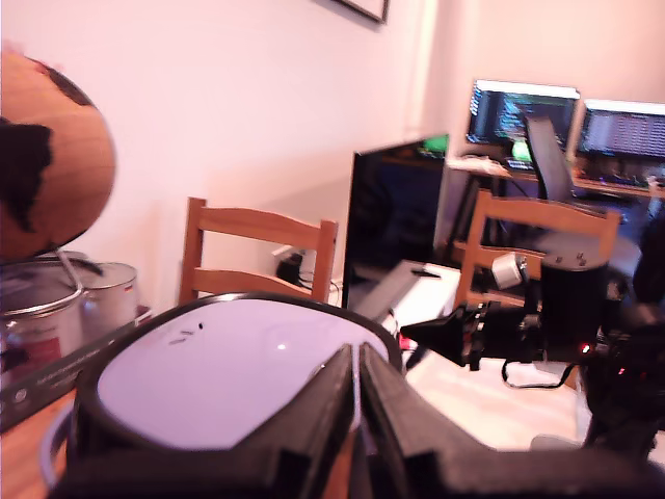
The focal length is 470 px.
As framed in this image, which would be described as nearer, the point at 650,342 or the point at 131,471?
the point at 131,471

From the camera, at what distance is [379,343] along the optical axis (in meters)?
0.349

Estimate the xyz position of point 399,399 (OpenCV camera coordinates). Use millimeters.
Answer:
(13, 31, 96)

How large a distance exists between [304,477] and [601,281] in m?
0.442

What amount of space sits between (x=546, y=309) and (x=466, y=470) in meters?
0.455

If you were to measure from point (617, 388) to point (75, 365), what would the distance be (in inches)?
23.86

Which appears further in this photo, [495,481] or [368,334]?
[368,334]

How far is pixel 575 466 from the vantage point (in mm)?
54

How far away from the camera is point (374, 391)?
10.1cm

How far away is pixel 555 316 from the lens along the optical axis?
45.8 cm

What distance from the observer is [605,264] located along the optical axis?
1.428ft

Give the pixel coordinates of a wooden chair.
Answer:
(255, 251)

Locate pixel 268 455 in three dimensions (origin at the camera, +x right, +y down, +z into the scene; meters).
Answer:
(-0.008, 0.025, 0.058)

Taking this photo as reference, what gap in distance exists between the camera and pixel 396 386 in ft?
0.334

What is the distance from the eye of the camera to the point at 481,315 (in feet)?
1.683

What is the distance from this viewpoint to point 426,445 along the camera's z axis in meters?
0.079

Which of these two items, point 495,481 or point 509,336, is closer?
point 495,481

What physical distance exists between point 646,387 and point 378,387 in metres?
0.418

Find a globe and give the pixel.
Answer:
[47,156]
